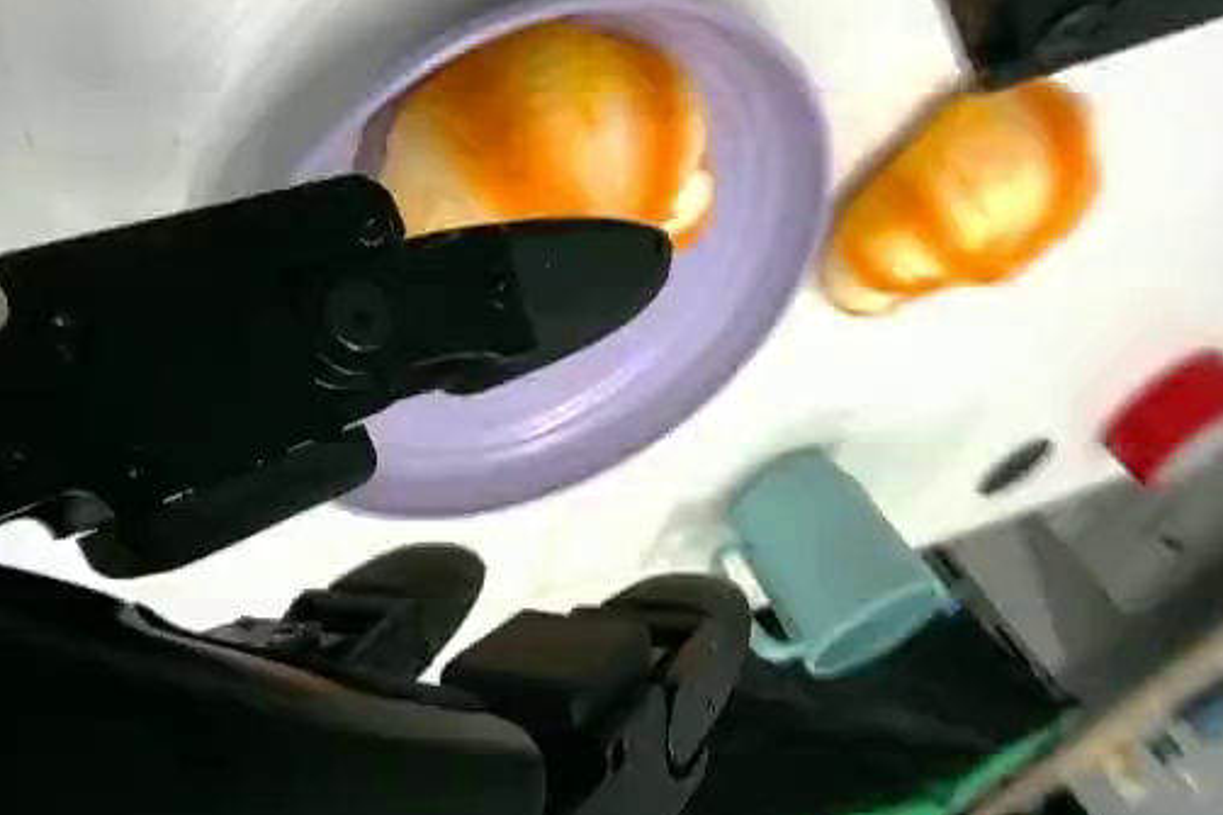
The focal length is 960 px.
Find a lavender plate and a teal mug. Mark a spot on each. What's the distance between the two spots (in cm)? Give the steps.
Lavender plate: pixel (745, 305), depth ≈ 34.4 cm
Teal mug: pixel (820, 558), depth ≈ 45.7 cm
Difference across the image ≈ 11.1 cm
Depth difference = 45.7 - 34.4 = 11.3 cm
Distance = √(difference across the image² + depth difference²) = √(11.1² + 11.3²) = 15.8 cm
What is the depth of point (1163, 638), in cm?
180.5
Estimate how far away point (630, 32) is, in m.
0.234
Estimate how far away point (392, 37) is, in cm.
22.7
